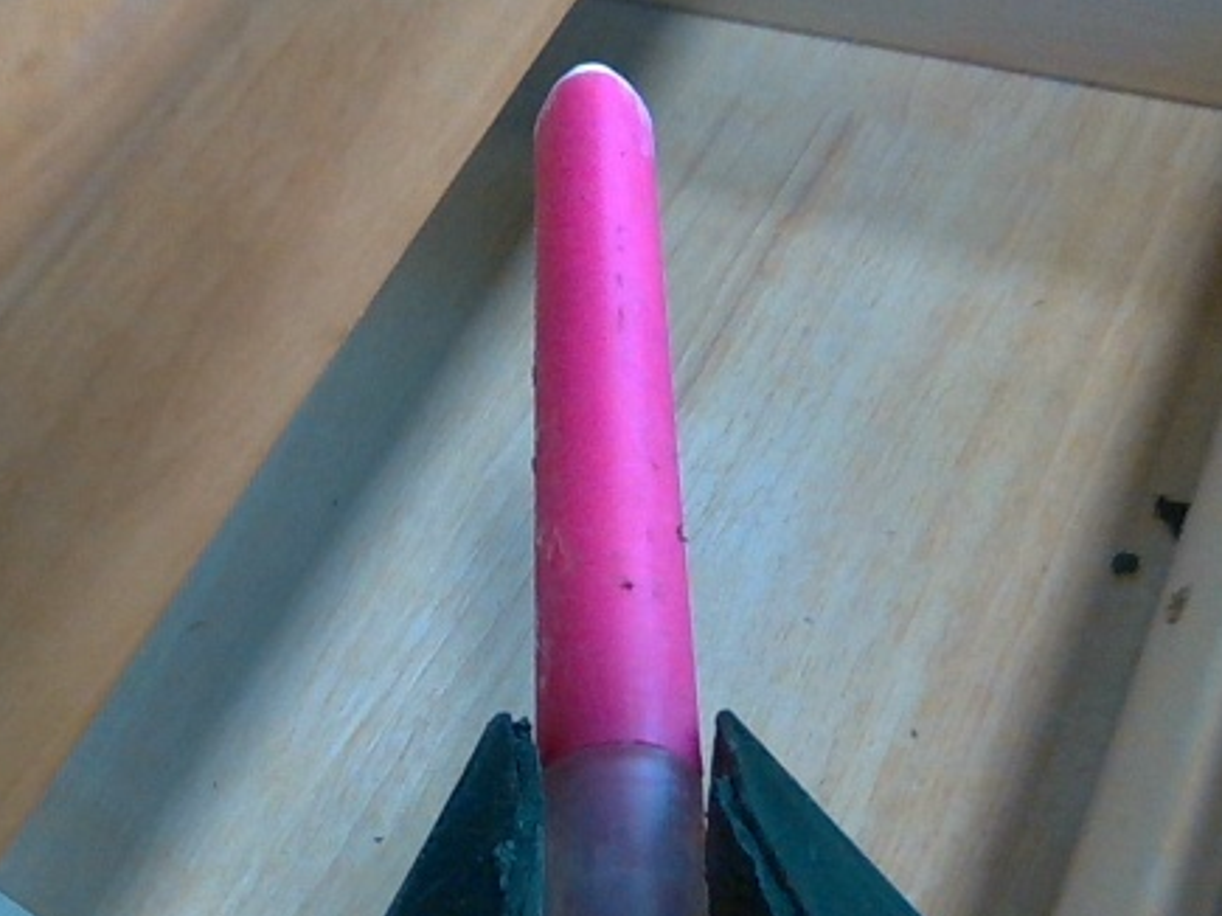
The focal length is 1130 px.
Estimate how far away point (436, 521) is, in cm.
29.2
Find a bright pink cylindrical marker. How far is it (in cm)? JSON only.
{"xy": [616, 630], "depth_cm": 10.7}
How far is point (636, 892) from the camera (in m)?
0.092
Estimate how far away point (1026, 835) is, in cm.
22.9
